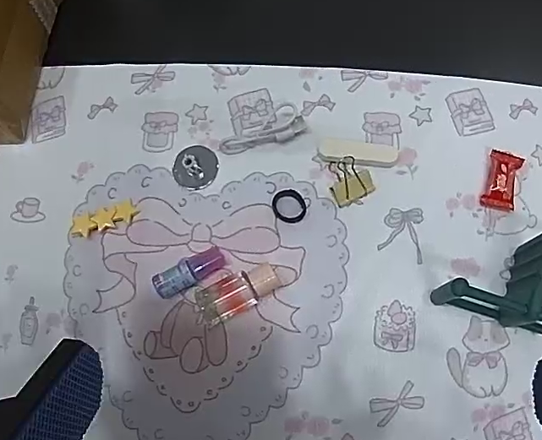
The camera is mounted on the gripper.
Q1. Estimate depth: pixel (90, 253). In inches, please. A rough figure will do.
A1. 16 in

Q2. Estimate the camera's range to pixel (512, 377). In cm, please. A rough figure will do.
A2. 37 cm

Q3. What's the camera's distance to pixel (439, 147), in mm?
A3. 420 mm

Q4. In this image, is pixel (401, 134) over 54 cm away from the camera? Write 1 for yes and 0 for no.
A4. 0

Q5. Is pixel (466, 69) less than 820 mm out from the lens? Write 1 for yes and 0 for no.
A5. 1

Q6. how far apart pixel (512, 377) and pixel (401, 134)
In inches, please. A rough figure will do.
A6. 9 in

